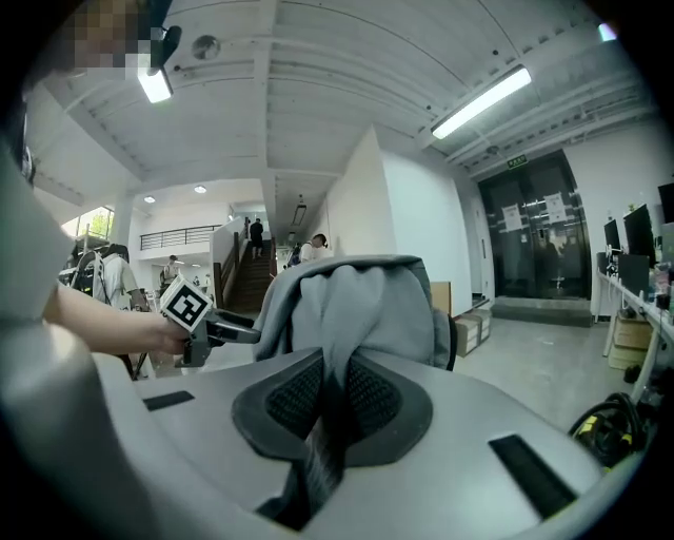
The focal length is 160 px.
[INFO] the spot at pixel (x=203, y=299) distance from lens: 0.2 m
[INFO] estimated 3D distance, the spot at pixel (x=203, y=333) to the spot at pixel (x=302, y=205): 3.4 m
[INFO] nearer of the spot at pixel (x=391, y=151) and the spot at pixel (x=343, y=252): the spot at pixel (x=391, y=151)
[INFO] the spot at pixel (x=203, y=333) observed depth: 0.2 m
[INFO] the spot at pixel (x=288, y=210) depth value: 4.1 m
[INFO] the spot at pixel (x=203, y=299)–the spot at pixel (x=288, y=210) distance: 4.3 m
